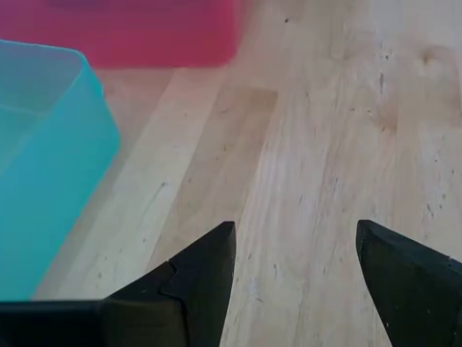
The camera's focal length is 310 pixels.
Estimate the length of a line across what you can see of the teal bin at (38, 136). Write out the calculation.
Actual span: about 14.3 cm
Edge pixels: (38, 45), (38, 283)
Span in the image = 283 - 45 = 238 px
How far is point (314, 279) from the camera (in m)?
0.175
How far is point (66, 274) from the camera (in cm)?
18.3
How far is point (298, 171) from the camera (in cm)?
21.2
